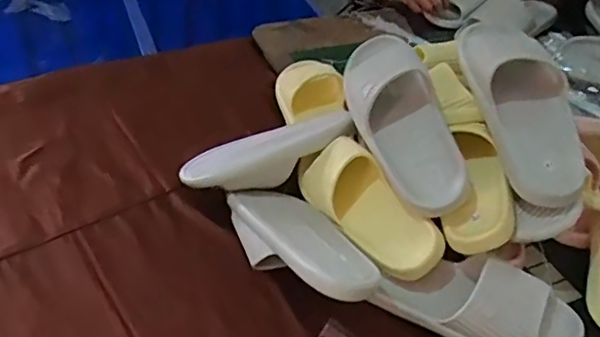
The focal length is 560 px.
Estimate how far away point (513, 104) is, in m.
0.653
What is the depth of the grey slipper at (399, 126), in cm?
70.1
